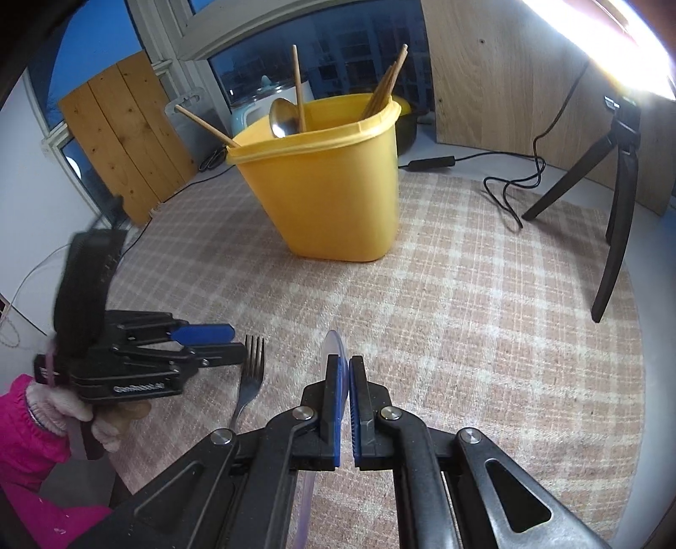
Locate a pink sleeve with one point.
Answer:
(25, 427)

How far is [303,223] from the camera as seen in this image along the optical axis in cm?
23.0

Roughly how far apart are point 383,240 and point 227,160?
0.521ft

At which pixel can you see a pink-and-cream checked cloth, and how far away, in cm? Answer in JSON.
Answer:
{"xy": [465, 338], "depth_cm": 19.1}

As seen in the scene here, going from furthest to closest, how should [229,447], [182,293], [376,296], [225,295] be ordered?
[182,293] > [225,295] > [376,296] > [229,447]

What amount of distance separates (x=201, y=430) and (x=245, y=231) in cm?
26.3

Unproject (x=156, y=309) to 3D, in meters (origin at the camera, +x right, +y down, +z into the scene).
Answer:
(-0.261, 0.024, 0.301)

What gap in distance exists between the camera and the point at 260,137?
0.219 meters

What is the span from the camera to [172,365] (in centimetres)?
14.6

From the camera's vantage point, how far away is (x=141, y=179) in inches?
17.96

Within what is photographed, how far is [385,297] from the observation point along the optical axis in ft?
0.757

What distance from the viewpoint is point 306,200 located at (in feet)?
0.661

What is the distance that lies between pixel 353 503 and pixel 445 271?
212 mm

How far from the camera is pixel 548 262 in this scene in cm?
20.7

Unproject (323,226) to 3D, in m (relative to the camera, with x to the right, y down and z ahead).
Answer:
(-0.015, -0.059, 0.226)

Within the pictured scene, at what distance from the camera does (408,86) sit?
410 mm

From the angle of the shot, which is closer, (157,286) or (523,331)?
(523,331)

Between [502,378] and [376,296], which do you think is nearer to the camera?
[502,378]

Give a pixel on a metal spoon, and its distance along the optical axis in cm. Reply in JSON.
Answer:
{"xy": [282, 118], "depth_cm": 22.4}

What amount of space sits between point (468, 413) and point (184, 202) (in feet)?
2.066
